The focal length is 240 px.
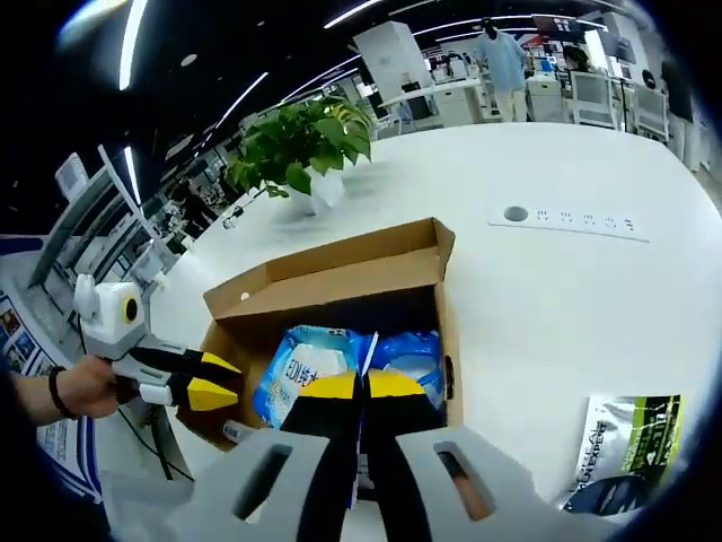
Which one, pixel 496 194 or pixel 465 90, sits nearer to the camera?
pixel 496 194

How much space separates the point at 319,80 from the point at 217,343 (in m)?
6.446

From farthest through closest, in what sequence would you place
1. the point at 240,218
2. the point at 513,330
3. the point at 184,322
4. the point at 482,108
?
the point at 482,108 > the point at 240,218 > the point at 184,322 > the point at 513,330

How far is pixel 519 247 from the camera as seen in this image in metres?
0.265

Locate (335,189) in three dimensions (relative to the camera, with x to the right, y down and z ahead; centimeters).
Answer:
(-6.9, -20.2, 59.1)

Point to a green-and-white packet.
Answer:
(617, 451)

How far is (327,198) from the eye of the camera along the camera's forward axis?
58.0cm

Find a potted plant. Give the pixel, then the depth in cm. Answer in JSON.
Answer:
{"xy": [302, 153], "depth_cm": 46.4}

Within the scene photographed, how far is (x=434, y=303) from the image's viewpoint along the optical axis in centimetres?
17.9

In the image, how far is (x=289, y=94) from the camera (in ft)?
14.960

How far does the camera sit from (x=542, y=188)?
1.047ft

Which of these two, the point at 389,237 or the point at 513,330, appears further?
the point at 389,237

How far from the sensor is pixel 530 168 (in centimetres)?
37.1

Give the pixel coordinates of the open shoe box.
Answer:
[340, 283]

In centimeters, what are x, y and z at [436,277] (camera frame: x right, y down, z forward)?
(6.0, 0.8, 18.6)

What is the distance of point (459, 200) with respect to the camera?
392 millimetres

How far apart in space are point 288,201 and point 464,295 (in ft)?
2.395

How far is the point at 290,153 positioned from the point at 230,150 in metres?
6.137

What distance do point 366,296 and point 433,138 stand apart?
72.9 cm

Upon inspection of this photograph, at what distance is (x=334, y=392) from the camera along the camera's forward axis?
3.40 inches
